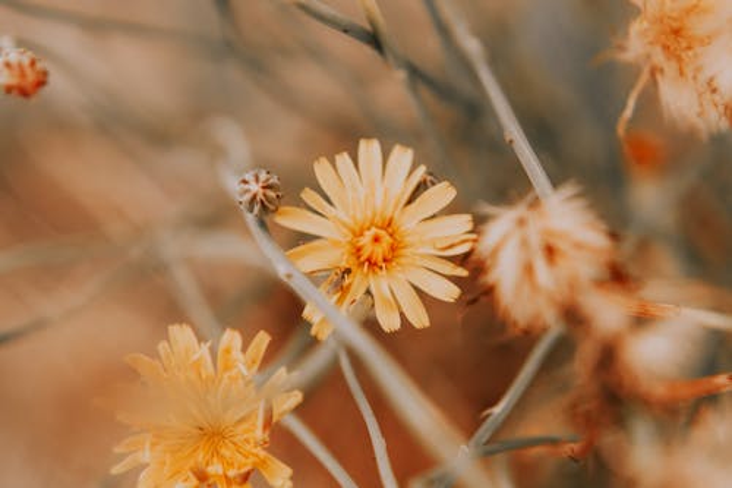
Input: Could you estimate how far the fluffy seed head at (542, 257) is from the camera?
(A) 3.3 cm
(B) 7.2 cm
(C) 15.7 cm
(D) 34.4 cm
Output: (C) 15.7 cm
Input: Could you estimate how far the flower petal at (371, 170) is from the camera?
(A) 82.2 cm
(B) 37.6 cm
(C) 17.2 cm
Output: (C) 17.2 cm
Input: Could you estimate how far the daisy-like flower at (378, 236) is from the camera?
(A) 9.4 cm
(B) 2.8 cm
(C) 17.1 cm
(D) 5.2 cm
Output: (C) 17.1 cm
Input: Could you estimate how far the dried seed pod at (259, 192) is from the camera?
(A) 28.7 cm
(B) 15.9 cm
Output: (B) 15.9 cm
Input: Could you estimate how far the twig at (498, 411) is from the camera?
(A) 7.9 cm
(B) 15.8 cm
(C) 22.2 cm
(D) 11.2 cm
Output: (B) 15.8 cm
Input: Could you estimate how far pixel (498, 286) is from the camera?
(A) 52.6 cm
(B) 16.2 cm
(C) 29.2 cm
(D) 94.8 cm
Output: (B) 16.2 cm
